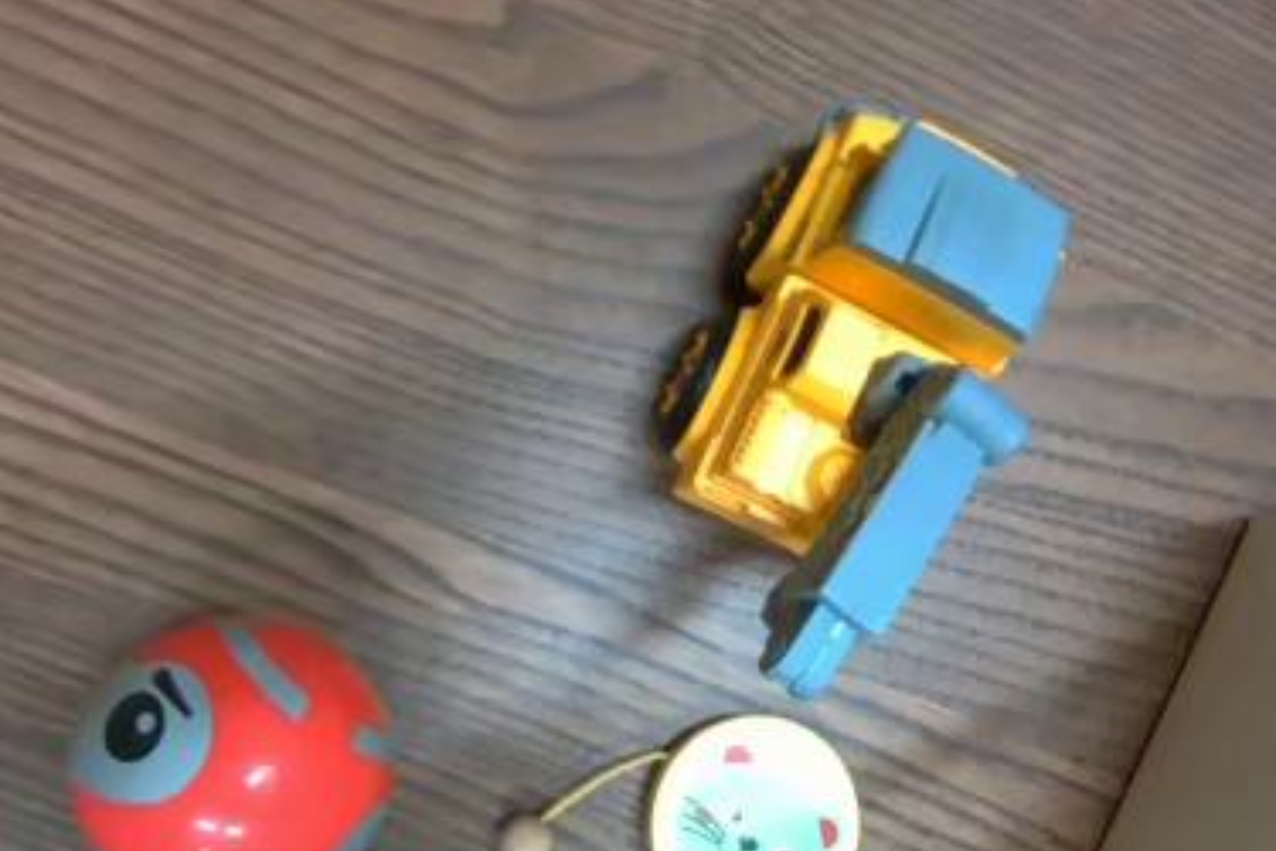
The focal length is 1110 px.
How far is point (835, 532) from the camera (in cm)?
20.1
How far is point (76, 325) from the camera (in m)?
0.244
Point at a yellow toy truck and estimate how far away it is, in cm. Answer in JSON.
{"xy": [872, 355], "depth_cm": 21.7}
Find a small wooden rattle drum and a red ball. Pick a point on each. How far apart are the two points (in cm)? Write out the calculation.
Small wooden rattle drum: at (736, 832), depth ~ 26.1 cm
Red ball: at (233, 760), depth ~ 19.7 cm
Difference across the image ~ 9.8 cm
Depth difference = 26.1 - 19.7 = 6.4 cm
Distance = sqrt(difference across the image**2 + depth difference**2) = sqrt(9.8**2 + 6.4**2) = 11.7 cm
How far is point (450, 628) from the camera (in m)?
0.259
